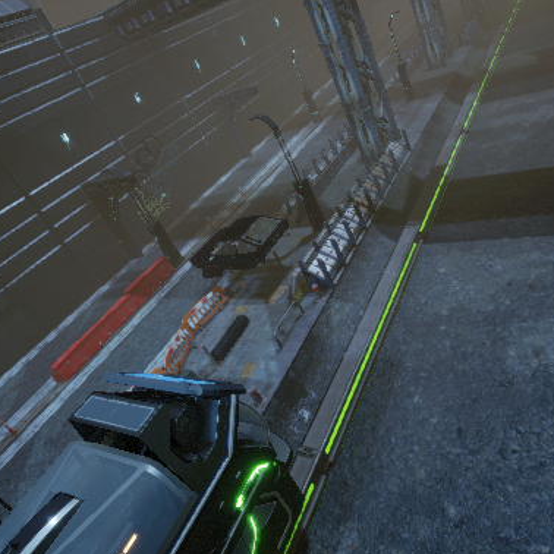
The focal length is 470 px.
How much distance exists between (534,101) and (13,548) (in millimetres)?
28433

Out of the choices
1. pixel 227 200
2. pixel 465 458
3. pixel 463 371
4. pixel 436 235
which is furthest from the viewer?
pixel 227 200

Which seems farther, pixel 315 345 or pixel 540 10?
pixel 540 10

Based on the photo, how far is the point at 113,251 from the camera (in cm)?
2689

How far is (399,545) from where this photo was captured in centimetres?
1054

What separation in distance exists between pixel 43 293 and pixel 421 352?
1844 centimetres

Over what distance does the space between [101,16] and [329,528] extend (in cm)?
2736

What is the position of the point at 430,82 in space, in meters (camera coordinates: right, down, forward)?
(10.97, -13.95, 31.33)

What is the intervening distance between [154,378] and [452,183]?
17379 mm

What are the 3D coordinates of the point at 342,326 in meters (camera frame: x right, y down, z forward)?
(2.28, 1.60, 16.26)

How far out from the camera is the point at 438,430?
12096 millimetres

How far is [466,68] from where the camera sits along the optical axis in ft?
105

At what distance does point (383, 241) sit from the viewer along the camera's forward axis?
63.0 feet

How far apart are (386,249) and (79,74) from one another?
61.8ft

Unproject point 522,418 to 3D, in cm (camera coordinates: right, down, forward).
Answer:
(594, 335, 1130)

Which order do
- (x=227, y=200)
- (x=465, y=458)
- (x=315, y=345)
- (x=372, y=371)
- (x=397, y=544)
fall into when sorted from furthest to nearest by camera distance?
(x=227, y=200) → (x=315, y=345) → (x=372, y=371) → (x=465, y=458) → (x=397, y=544)

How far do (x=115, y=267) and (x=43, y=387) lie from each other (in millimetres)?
8357

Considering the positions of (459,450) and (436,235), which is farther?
(436,235)

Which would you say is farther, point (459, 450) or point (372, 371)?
point (372, 371)

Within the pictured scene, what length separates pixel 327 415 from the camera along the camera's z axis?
13.1 meters

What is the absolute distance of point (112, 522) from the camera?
941 cm

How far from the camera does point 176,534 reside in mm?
7740

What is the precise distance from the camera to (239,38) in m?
35.0
